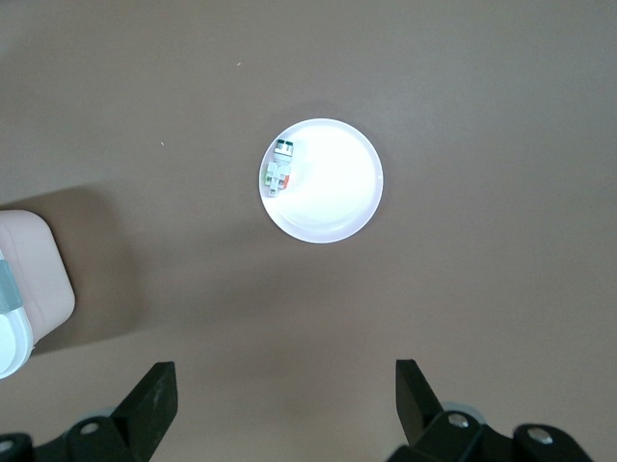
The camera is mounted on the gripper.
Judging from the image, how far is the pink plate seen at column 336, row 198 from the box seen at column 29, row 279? 455 millimeters
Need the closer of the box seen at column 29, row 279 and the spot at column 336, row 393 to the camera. the box seen at column 29, row 279
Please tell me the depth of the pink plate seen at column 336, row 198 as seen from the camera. 576 millimeters
